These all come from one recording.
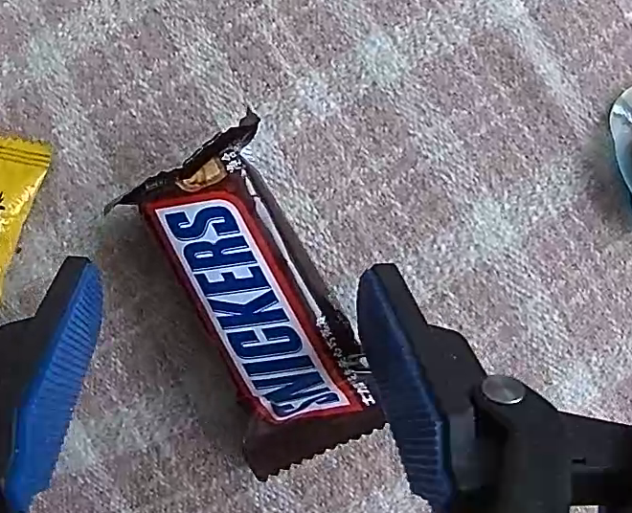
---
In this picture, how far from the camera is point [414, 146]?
14.0cm
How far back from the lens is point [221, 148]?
12.4cm
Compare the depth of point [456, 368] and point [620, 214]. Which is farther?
Point [620, 214]
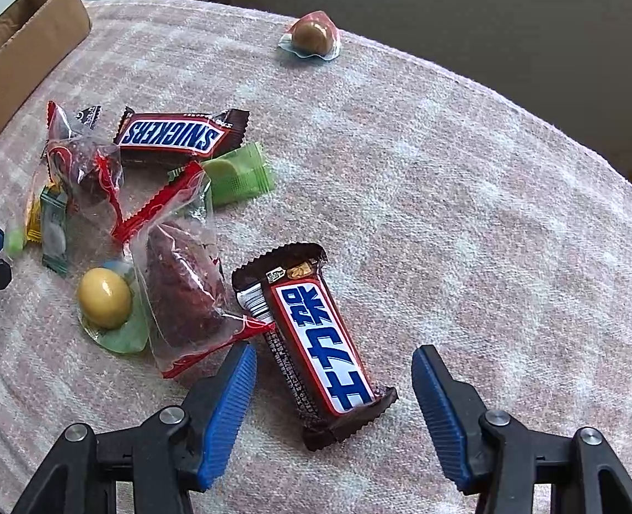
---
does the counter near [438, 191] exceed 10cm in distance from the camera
Yes
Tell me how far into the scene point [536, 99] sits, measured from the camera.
48.3cm
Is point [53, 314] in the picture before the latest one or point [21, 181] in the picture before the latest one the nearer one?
Point [53, 314] in the picture before the latest one
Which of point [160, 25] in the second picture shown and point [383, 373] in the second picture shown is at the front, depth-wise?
Point [383, 373] in the second picture shown
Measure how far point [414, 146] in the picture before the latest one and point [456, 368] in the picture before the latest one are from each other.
6.5cm
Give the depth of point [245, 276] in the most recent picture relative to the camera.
13.7cm
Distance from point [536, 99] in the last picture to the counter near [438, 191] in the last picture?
54.0cm
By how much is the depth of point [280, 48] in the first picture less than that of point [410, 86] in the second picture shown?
4.0cm
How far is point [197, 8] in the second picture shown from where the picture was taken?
21.5cm
